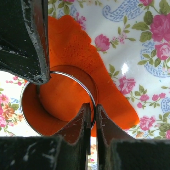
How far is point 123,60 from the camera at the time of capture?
15.1cm

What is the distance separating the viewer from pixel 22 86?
0.580 feet

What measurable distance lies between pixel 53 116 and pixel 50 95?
0.025 metres

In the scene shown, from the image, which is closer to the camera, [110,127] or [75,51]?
[110,127]

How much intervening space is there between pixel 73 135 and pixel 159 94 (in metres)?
0.121

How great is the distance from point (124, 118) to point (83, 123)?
0.296 feet

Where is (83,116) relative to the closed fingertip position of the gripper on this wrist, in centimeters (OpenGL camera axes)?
(-1.0, 0.0, 4.2)

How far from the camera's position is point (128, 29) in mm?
141

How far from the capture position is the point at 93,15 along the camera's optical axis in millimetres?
141

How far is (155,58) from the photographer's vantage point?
0.481 feet

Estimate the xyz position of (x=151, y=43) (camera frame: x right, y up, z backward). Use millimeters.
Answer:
(64, 40, -142)

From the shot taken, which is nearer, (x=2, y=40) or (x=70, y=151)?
(x=70, y=151)

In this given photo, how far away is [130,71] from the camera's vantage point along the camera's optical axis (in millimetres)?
154

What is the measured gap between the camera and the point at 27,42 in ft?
0.264

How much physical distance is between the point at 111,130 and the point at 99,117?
0.90 inches

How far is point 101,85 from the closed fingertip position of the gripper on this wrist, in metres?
0.026

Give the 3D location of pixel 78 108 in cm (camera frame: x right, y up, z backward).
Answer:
(-0.6, -2.6, -17.0)

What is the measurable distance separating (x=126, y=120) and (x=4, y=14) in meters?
0.152

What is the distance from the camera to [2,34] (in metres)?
0.076

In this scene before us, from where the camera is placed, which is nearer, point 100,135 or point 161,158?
point 161,158

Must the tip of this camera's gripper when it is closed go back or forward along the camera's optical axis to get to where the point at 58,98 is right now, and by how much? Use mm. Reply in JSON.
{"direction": "forward", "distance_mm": 22}

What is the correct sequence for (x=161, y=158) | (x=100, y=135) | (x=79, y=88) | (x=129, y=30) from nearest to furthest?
(x=161, y=158) < (x=100, y=135) < (x=129, y=30) < (x=79, y=88)

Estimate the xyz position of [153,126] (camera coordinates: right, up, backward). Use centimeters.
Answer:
(8.1, -4.9, -17.4)

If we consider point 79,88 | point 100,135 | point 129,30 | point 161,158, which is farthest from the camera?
point 79,88

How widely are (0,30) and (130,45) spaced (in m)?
0.110

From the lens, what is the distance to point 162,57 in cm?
14.5

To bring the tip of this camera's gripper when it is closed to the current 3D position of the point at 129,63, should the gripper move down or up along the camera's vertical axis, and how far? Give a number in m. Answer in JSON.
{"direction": "up", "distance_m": 0.043}
